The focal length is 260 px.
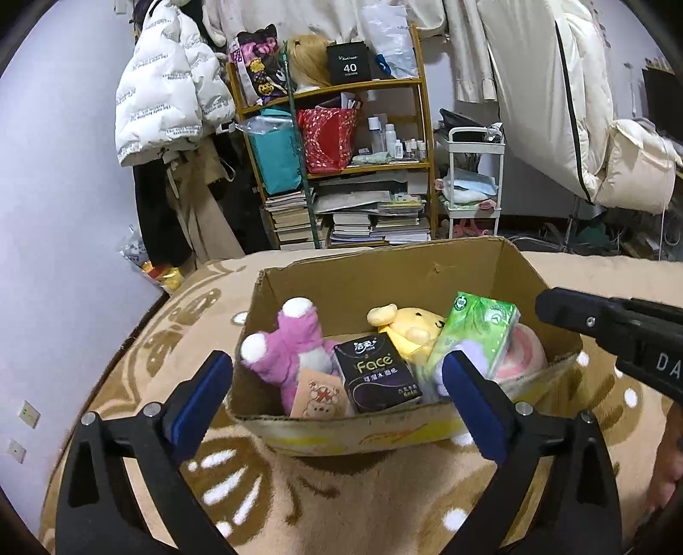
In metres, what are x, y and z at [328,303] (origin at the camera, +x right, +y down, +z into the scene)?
(-0.010, 0.025, 0.268)

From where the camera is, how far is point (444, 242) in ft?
0.761

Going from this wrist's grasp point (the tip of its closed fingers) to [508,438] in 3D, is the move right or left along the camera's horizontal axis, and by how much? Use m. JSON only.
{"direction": "right", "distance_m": 0.050}

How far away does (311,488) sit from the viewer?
0.174 m

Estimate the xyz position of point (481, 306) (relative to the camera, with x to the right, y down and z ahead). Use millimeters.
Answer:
(105, 20, 170)

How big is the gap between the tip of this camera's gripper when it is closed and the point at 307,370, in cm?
6.6

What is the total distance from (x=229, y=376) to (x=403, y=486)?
17.8 cm

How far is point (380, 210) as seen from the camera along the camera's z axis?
40.14 inches

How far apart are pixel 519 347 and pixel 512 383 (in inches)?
1.88

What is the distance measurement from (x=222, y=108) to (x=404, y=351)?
952 millimetres

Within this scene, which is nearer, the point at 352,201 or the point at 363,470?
the point at 363,470

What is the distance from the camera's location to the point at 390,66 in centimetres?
67.8

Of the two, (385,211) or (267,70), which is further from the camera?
(385,211)

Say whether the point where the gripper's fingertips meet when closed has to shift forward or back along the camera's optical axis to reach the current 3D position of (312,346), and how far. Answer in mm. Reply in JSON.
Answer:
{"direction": "forward", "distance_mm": 56}

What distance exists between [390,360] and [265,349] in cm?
9.0

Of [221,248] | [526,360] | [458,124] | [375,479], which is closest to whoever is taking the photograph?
[526,360]

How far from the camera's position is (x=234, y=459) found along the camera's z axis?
0.195 m

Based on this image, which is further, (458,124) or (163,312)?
(458,124)

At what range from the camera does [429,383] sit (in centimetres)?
16.6

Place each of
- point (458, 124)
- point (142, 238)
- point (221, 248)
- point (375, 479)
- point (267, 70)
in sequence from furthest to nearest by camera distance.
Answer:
point (221, 248), point (142, 238), point (267, 70), point (458, 124), point (375, 479)

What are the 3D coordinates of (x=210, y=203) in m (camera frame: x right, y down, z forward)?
(-0.511, -0.304, 0.943)

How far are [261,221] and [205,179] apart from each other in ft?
1.052

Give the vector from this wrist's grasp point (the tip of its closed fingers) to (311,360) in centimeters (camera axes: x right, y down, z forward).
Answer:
(-1.9, 2.5, 5.5)

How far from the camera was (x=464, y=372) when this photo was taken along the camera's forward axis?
0.089 m

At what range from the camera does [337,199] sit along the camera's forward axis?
1.039 metres

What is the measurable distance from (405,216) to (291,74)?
2.393 feet

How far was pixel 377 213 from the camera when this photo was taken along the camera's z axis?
103.3 centimetres
